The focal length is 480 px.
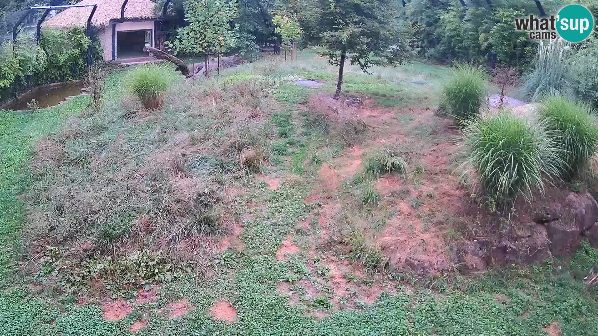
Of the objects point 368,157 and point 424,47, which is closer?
point 368,157

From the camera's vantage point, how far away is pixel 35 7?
1259 cm

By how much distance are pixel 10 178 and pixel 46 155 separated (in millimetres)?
604

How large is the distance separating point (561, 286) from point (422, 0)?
45.8ft

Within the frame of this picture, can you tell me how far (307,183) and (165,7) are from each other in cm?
1364

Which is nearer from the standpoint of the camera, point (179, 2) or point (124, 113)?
point (124, 113)

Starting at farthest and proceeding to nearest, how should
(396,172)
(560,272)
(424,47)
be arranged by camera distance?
1. (424,47)
2. (396,172)
3. (560,272)

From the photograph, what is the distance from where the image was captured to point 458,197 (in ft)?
17.6

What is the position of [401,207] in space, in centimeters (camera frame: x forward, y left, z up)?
(540, -115, -45)

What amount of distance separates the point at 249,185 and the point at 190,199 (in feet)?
2.85

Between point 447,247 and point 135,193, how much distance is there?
3.54m

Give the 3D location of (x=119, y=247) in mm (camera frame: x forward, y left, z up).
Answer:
(4926, 1825, -809)

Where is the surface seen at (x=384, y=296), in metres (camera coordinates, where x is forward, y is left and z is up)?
(4.39, -0.77, -1.16)

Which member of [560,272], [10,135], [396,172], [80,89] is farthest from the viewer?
[80,89]

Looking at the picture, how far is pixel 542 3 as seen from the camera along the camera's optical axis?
12.2 meters

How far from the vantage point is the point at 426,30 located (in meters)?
16.8

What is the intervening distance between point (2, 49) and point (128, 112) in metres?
5.00

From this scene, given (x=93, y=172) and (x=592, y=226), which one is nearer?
(x=592, y=226)

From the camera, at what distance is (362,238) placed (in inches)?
195

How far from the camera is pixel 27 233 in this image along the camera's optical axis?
531 cm

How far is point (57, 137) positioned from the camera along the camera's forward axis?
791 cm

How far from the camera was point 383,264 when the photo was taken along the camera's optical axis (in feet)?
15.4

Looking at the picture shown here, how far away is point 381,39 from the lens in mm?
8586
